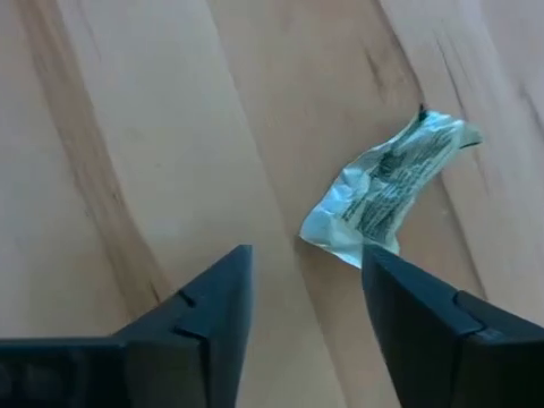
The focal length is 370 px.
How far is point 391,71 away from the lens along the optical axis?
0.120 metres

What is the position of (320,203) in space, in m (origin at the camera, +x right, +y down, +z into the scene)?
(0.015, 0.000, 0.114)

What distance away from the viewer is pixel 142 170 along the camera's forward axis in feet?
0.375

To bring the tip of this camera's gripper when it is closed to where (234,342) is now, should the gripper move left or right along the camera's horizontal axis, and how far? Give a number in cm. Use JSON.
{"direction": "left", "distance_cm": 2.1}

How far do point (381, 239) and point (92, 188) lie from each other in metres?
0.090

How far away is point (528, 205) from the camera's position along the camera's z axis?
121mm

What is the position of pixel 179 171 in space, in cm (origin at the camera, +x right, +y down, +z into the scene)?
(-2.8, -1.0, 11.5)

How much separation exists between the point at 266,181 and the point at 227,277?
4.2 centimetres

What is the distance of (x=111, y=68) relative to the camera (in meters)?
0.115

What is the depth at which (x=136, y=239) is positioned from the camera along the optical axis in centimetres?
11.4

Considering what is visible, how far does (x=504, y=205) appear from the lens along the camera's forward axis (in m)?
0.120

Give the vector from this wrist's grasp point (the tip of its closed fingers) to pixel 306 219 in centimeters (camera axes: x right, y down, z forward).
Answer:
(-0.2, -1.3, 0.6)

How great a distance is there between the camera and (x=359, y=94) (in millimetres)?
119

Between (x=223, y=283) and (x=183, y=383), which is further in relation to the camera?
(x=223, y=283)

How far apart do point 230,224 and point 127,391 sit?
0.264 ft

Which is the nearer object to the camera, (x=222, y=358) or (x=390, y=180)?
(x=222, y=358)

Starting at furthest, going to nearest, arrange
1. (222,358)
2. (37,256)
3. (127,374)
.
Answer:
(37,256) → (222,358) → (127,374)

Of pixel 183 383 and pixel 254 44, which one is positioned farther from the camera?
pixel 254 44

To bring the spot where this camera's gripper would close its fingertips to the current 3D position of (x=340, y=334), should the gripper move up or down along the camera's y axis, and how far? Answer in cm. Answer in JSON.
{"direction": "down", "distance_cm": 2.3}

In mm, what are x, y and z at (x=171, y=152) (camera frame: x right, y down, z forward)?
(-31, -16, 115)

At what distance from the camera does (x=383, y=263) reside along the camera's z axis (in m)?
0.093

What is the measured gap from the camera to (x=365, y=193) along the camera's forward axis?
113mm

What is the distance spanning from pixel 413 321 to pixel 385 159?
0.053m

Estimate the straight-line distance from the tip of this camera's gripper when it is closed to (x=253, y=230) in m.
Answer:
0.022

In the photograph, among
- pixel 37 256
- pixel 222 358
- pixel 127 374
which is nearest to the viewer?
pixel 127 374

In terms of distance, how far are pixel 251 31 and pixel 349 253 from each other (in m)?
0.076
